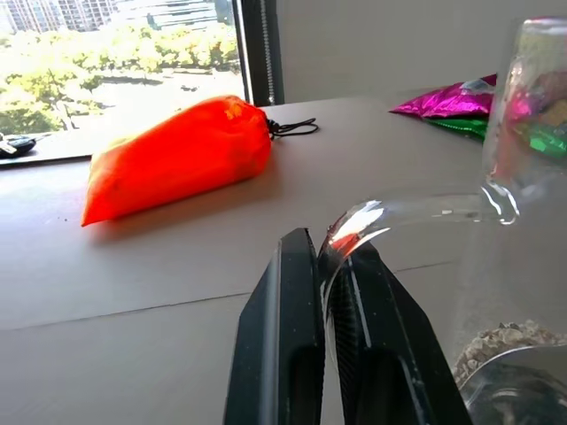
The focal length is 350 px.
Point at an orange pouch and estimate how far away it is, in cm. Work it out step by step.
Pixel: (215, 145)
Edge pixels: (89, 181), (268, 127)
Apparent size = sqrt((268 - 89)**2 + (181 - 127)**2) = 187 px
True size ~ 15.5 cm
Depth = focal length * true size / apparent size = 350 * 15.5 / 187 = 29.0 cm
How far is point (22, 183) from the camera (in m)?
0.379
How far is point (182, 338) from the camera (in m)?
0.172
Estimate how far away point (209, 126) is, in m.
0.287
